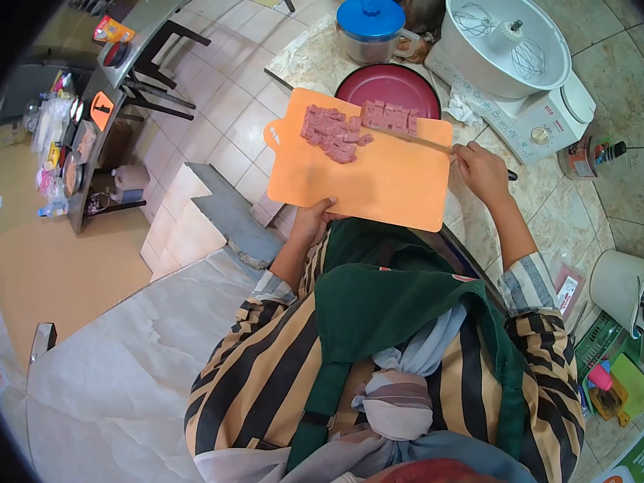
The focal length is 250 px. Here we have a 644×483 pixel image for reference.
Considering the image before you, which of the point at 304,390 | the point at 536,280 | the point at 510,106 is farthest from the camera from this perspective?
the point at 510,106

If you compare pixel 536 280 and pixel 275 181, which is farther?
pixel 275 181

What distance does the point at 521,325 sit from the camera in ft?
0.79

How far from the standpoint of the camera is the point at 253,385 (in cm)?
17.3

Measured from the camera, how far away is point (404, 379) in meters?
0.14

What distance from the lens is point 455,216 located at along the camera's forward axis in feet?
1.61

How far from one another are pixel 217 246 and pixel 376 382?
0.95m

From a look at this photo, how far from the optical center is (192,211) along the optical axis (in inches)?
37.39

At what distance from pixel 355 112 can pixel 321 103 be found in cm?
7.3

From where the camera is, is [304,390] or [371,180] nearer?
[304,390]

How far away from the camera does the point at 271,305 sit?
0.41 metres

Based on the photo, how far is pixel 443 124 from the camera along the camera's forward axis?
0.42 meters

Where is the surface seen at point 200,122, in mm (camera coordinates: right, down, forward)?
(-817, -786, 1355)

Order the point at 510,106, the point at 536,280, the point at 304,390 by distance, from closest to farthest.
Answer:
the point at 304,390, the point at 536,280, the point at 510,106

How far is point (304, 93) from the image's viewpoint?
417mm

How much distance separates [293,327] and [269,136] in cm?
32.0

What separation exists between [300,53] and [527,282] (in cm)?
66.5

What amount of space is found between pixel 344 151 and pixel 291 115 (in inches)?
4.85

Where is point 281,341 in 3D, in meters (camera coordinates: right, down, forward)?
(-0.039, 0.092, 0.215)

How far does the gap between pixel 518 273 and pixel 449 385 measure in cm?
23.0

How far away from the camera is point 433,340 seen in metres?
0.17

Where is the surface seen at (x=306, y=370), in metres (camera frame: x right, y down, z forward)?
(-0.015, 0.106, 0.185)
